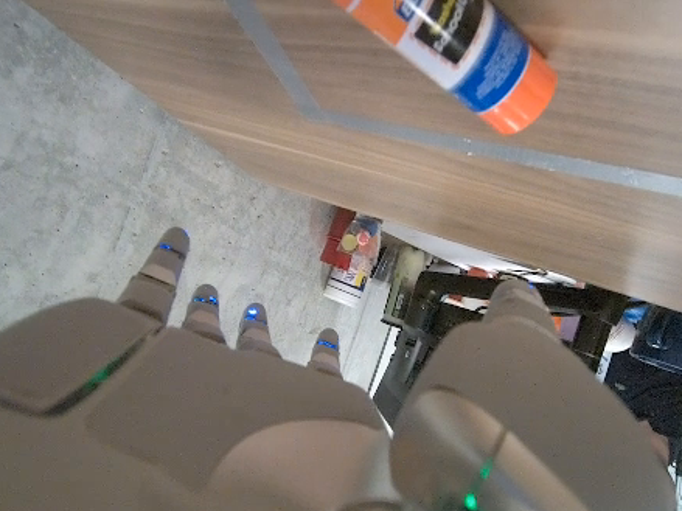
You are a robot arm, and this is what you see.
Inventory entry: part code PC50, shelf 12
[request] How far away does the glue stick at (x=459, y=41) sit from the point where this was shot, in cm?
[reply] Around 11.8cm
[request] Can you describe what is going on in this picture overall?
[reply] A robot hand with small blue and green lights reaches in from the bottom of the view, beside a wood-grain tabletop with grey tape on it. An orange, white and blue tube lies on the tabletop. Below the table there is a grey floor with various items cluttered on it.
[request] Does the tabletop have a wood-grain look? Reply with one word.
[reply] Yes
[request] Tell me how far into the scene point (x=107, y=212) sits, measured from the camera. I need it in cm.
[reply] Around 38.6cm
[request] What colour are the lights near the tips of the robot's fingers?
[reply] The lights near the fingertips are blue.
[request] Which is more close to camera, point (x=53, y=36) or point (x=491, y=177)?
[reply] Point (x=491, y=177)
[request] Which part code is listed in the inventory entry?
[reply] The part code listed is PC50.
